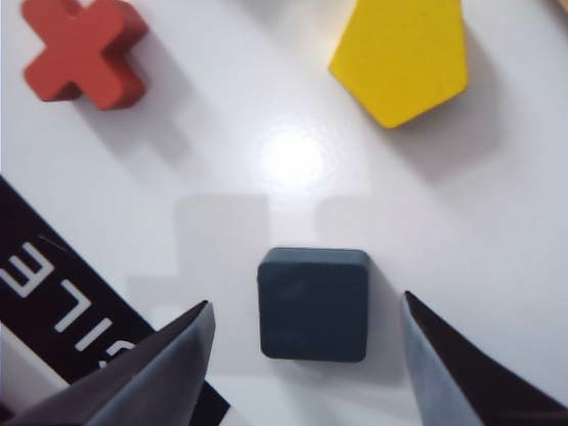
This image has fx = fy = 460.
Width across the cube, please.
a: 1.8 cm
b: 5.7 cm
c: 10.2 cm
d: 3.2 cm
d: 3.2 cm

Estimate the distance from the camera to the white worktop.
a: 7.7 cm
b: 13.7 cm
b: 13.7 cm

